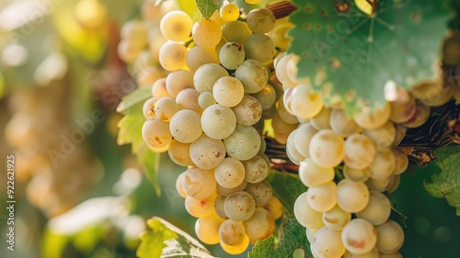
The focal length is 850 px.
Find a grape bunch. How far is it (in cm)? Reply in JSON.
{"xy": [219, 121], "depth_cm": 37.1}
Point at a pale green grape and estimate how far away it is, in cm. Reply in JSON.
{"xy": [327, 148], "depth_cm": 33.2}
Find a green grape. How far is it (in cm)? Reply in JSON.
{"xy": [243, 143], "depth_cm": 37.7}
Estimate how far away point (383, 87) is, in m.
0.315
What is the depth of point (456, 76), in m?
0.323
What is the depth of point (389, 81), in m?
0.315
